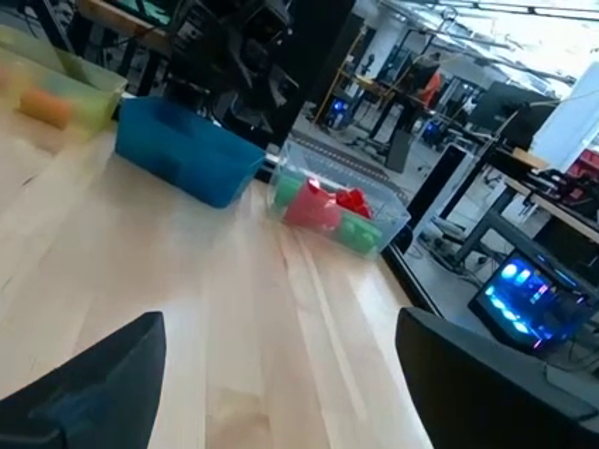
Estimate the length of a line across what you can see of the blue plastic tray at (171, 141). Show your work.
Physical size: about 18.3 cm
Edges: (119, 115), (248, 183)
Apparent size = sqrt((248 - 119)^2 + (183 - 115)^2) = 146 px
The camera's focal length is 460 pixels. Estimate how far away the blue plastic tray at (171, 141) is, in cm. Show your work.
Depth = focal length * physical size / apparent size = 460 * 18.3 / 146 = 57.7 cm
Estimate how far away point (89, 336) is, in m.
0.31
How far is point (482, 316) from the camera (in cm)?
317.5
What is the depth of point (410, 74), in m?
4.94
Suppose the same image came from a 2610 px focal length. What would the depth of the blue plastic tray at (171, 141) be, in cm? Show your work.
Depth = focal length * physical size / apparent size = 2610 * 18.3 / 146 = 327.1 cm
